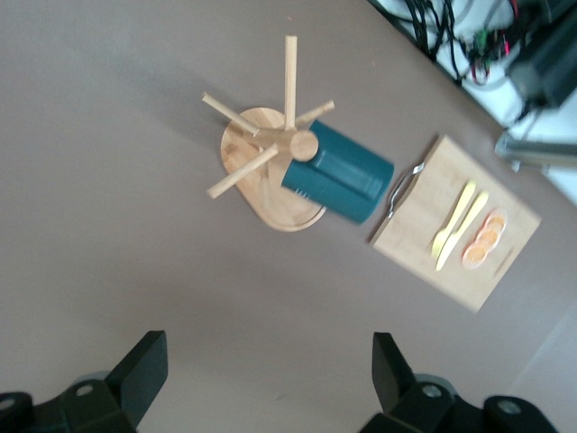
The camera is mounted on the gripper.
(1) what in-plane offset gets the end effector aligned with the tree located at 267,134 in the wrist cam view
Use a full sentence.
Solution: For a straight-on approach to the tree located at 267,134, shift the end effector 1.5 cm left and 13.4 cm up.
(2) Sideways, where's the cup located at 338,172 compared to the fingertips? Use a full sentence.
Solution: The lateral shift required before the jaws line up with the cup located at 338,172 is 5.3 cm right.
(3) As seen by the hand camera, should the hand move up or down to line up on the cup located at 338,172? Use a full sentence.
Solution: In the camera picture, the vertical way to aim at the cup located at 338,172 is up.
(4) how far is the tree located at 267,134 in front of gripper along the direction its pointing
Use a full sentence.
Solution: The remaining forward travel before the fingers are even with the tree located at 267,134 is 21.7 cm.
